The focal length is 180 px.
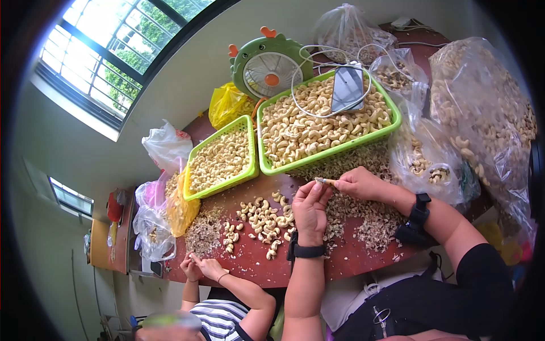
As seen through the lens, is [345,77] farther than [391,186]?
Yes

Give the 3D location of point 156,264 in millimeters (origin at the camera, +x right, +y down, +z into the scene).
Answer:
(-699, 497, 738)

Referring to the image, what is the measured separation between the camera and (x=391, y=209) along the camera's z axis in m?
0.31

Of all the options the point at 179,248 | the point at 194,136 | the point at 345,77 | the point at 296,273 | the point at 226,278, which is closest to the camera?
the point at 296,273

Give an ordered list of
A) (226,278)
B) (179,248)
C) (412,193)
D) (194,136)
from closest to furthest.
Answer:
(412,193)
(226,278)
(179,248)
(194,136)

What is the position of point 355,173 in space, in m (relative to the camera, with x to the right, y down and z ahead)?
(0.148, -0.010, 0.309)

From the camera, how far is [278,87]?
552mm

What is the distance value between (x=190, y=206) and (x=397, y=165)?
0.65 meters

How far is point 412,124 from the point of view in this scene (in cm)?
19.9

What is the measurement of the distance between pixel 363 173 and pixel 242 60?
0.44 metres

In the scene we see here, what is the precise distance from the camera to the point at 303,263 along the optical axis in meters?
0.31

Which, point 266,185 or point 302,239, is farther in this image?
point 266,185

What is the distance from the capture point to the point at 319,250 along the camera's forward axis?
12.23 inches

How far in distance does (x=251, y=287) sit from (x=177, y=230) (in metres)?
0.40

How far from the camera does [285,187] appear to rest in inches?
19.26

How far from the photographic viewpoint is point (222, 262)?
489 millimetres

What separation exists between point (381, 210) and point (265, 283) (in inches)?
13.11

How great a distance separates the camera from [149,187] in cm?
79.0

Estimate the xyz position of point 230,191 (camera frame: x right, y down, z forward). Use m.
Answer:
(-0.156, 0.043, 0.573)

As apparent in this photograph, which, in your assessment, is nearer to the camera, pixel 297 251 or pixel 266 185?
pixel 297 251

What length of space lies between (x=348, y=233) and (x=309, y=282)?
13.8 centimetres

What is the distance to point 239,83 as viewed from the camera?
499mm

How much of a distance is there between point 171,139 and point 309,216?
0.81m
